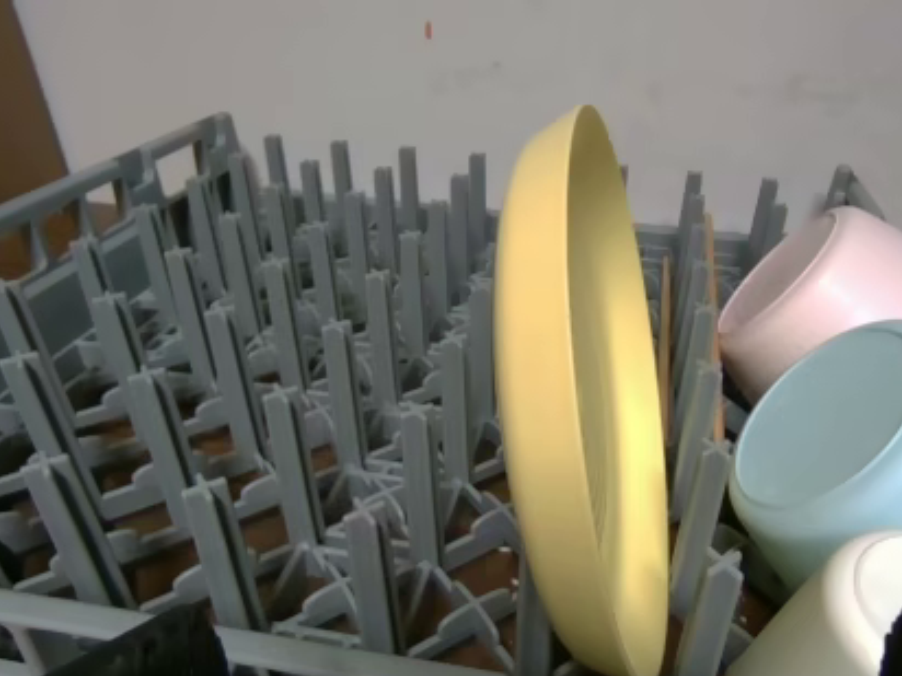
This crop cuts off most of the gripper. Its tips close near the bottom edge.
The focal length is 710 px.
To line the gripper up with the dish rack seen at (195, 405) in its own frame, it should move 0.194 m left and 0.107 m down.
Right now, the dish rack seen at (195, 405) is 0.358 m from the gripper tips.
